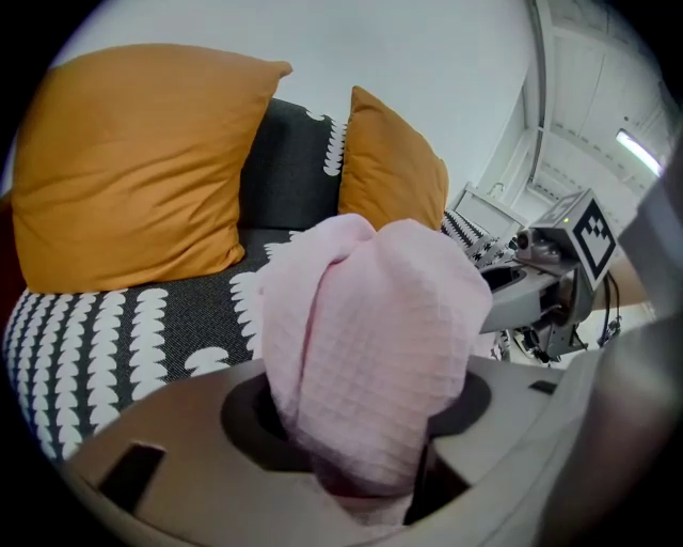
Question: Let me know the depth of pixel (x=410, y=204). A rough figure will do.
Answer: 34 centimetres

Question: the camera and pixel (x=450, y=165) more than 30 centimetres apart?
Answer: yes

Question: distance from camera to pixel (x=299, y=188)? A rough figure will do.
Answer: 35 centimetres

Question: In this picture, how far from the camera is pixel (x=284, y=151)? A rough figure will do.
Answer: 28 centimetres

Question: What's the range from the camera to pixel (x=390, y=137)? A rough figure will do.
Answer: 25 centimetres

